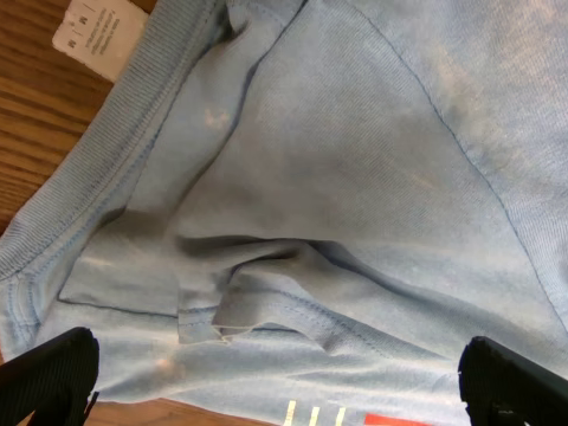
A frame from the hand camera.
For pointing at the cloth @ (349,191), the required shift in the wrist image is up.
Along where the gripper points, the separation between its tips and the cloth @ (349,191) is 66 mm.
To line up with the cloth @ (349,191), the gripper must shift right.
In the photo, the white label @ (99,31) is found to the left of the gripper.
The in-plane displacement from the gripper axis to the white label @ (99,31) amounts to 61 mm to the left and 71 mm up.
